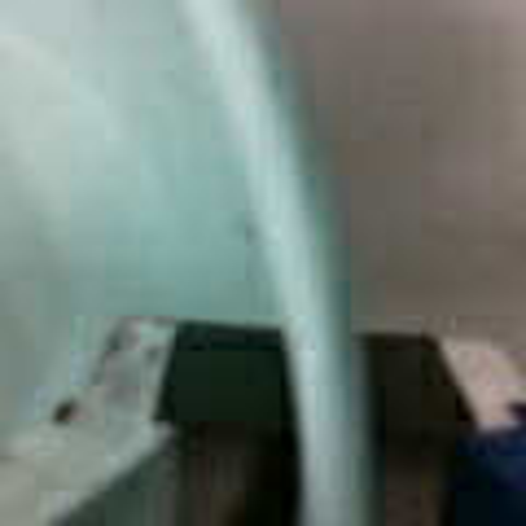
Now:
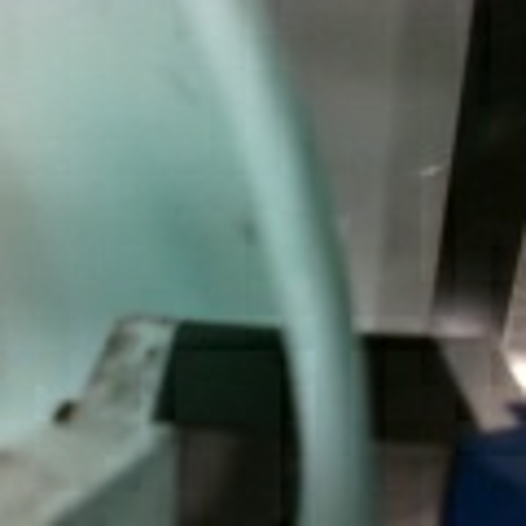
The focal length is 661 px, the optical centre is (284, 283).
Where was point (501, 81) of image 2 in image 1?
out of view
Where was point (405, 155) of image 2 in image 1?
out of view
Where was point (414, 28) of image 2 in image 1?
out of view
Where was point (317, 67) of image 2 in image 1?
out of view
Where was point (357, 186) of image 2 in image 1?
out of view
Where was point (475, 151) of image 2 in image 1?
out of view
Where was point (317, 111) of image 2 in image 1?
out of view
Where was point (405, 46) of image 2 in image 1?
out of view
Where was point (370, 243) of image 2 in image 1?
out of view
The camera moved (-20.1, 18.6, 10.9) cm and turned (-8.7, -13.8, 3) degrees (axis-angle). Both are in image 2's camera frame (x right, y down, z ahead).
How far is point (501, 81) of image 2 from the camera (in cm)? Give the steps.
Same point in image 1: out of view, so can't triangulate
Estimated depth ≈ 13.0 cm
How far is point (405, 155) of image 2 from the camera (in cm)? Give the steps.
Same point in image 1: out of view, so can't triangulate
Estimated depth ≈ 19.3 cm
